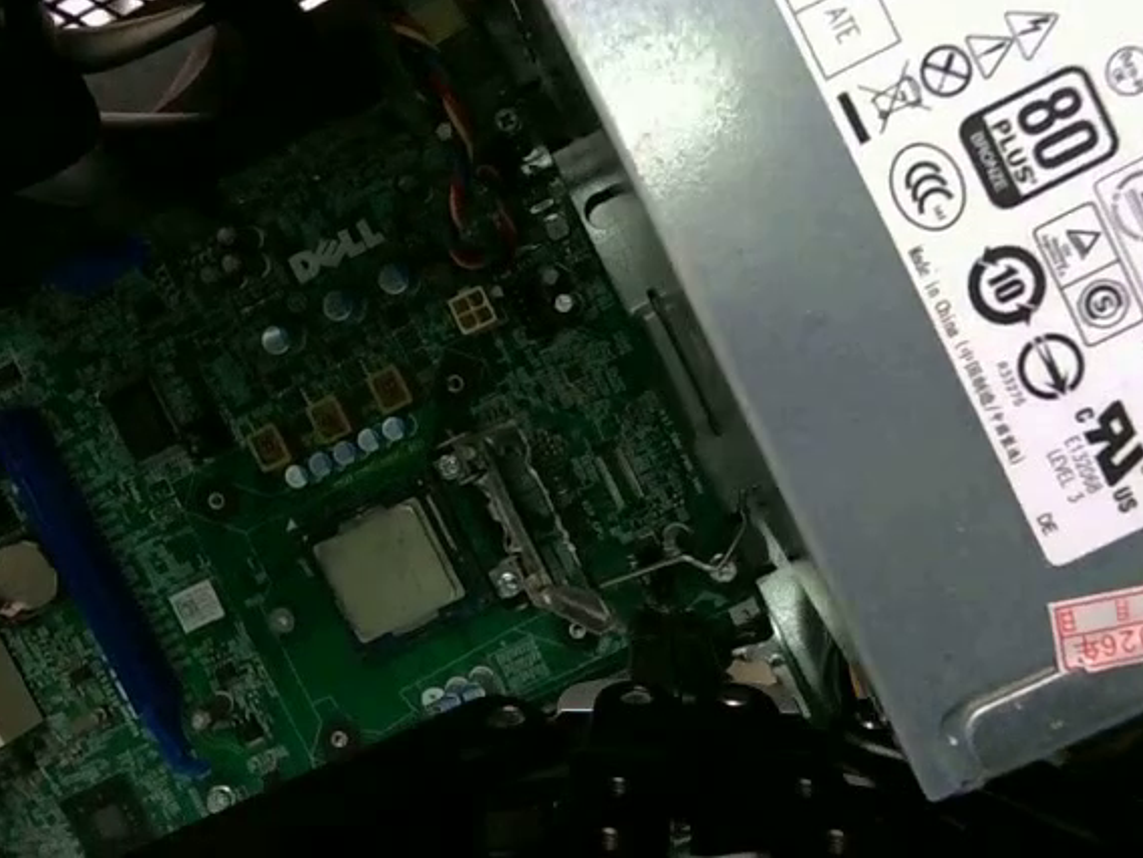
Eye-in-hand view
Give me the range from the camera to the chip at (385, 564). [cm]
I'd say 21.4cm.
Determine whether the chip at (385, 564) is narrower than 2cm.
no
